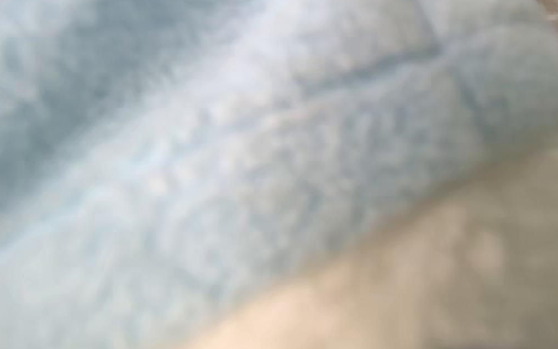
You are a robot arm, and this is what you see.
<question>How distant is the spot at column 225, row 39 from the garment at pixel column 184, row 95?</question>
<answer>0.9 centimetres</answer>
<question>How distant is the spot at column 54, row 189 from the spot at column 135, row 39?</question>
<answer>2.2 centimetres</answer>
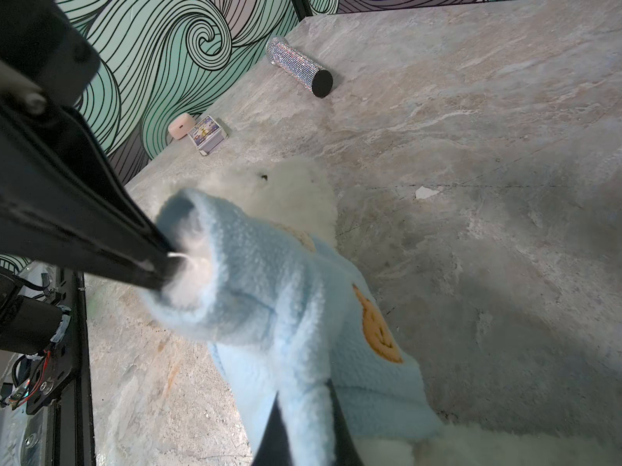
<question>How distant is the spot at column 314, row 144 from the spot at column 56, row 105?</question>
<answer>30.4 centimetres</answer>
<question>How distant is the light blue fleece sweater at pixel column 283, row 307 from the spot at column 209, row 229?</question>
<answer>2.9 centimetres</answer>
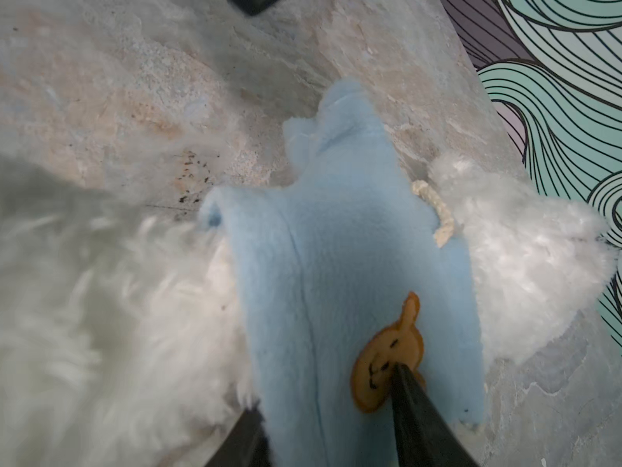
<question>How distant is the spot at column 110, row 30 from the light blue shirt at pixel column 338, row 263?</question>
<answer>19.5 centimetres</answer>
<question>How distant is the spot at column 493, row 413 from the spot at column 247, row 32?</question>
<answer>35.5 centimetres</answer>
